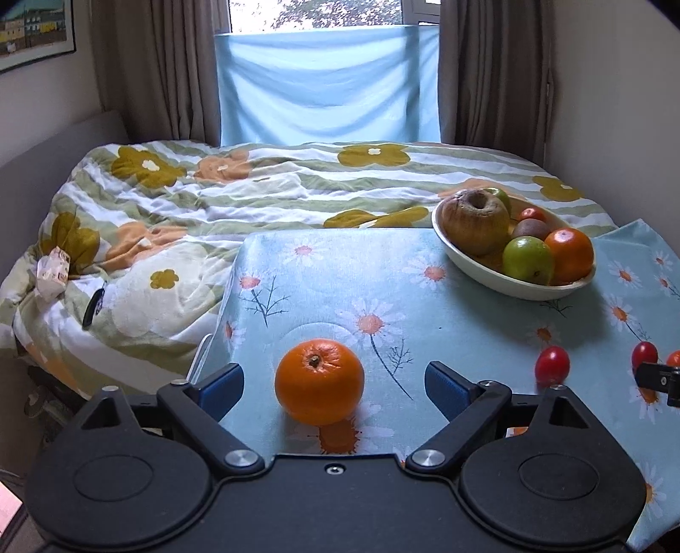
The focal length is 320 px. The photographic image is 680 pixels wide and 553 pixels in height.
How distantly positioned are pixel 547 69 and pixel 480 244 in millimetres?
1464

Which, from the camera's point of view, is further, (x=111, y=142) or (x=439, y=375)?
(x=111, y=142)

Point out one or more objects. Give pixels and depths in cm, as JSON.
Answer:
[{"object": "orange", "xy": [319, 381], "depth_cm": 18.0}, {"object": "flowered quilt", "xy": [212, 203], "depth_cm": 90.8}]

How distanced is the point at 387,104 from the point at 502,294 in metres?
1.459

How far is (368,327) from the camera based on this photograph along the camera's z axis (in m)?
0.264

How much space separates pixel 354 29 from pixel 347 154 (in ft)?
2.484

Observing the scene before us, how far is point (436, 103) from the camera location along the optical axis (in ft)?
4.379

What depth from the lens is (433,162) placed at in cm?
102.6

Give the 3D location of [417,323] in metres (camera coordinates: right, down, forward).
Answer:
(0.071, 0.025, 0.264)

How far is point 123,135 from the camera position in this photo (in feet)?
3.924

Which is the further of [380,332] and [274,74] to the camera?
[274,74]

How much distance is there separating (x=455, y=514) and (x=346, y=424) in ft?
0.535

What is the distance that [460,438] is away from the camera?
0.068m

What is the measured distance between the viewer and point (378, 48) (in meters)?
1.182

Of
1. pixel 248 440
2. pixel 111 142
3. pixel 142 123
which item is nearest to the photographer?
pixel 248 440

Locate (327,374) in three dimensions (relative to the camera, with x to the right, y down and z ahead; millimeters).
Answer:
(-5, 47, 182)

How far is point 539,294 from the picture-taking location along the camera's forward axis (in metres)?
0.245

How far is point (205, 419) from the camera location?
0.251ft
